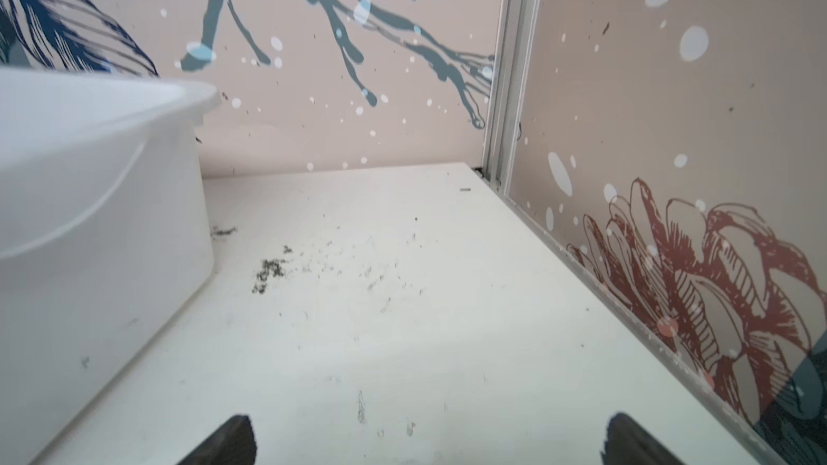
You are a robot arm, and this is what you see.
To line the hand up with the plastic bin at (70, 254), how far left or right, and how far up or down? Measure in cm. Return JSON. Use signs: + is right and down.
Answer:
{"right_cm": -16.4, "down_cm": -0.4}
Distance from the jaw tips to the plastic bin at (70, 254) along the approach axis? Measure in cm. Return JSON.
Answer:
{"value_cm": 8.2}
